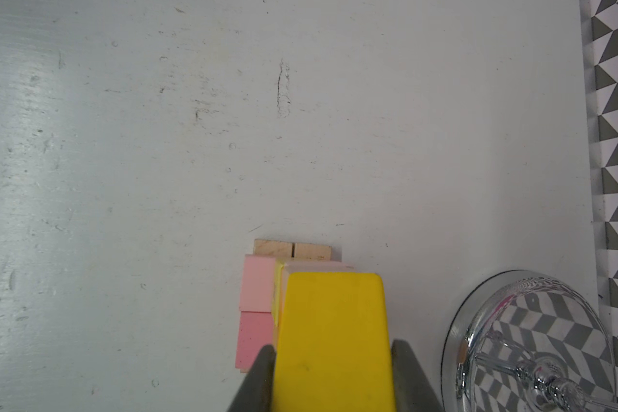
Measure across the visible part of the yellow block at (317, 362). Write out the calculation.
Real size ≈ 3.0 cm
Endpoints: (275, 362), (390, 363)
Size in pixels = √((390 - 275)² + (363 - 362)²) = 115 px
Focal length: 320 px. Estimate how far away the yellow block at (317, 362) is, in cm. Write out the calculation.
Distance = focal length · real size / size in pixels = 320 · 3.0 / 115 = 8.3 cm
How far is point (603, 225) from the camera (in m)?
0.313
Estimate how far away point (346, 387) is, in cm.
8.0
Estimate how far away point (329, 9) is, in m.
0.262
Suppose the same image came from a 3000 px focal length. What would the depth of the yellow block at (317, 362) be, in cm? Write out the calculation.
Distance = focal length · real size / size in pixels = 3000 · 3.0 / 115 = 78.3 cm
